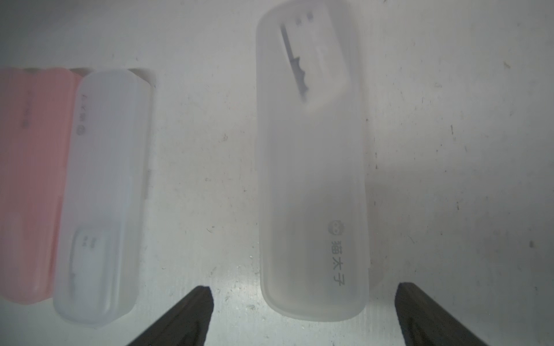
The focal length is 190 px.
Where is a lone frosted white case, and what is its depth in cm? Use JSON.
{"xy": [312, 180], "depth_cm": 14.8}
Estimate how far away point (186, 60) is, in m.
0.183
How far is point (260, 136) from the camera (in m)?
0.161
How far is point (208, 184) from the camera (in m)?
0.167
